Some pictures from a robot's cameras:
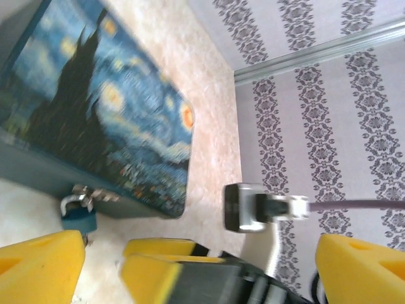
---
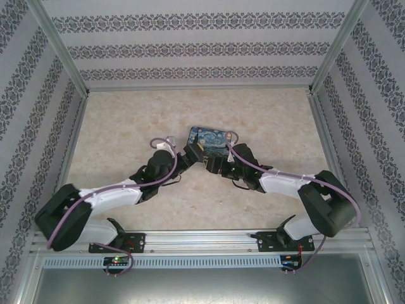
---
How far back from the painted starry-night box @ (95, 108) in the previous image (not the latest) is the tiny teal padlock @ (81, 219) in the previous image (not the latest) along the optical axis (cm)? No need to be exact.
Approx. 3 cm.
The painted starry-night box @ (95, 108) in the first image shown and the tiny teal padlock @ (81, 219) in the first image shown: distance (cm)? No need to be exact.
Approx. 9 cm.
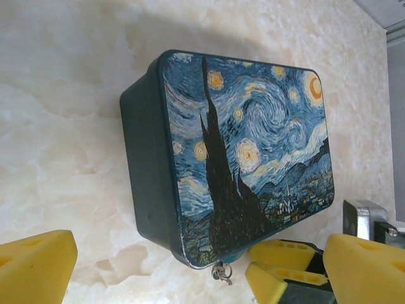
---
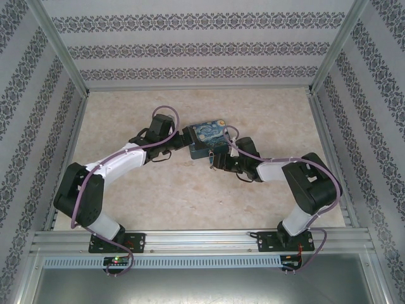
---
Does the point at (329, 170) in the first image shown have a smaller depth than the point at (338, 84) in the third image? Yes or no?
No.
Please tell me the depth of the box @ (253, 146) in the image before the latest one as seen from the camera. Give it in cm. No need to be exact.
Approx. 17 cm.
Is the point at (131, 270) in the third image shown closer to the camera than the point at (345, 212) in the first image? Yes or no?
Yes.
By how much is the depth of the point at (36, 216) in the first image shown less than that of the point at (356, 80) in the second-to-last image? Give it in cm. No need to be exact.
27 cm.
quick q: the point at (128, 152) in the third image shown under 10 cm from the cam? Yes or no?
No.
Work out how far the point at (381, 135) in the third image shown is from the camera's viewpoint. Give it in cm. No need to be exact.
Approx. 52 cm.
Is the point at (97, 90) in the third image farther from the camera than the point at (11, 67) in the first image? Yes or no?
Yes.
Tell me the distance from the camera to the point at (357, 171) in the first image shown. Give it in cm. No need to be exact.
Approx. 62 cm.
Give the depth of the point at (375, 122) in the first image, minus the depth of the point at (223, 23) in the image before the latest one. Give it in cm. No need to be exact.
36 cm.
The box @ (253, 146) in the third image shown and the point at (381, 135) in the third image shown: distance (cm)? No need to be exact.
Approx. 49 cm.
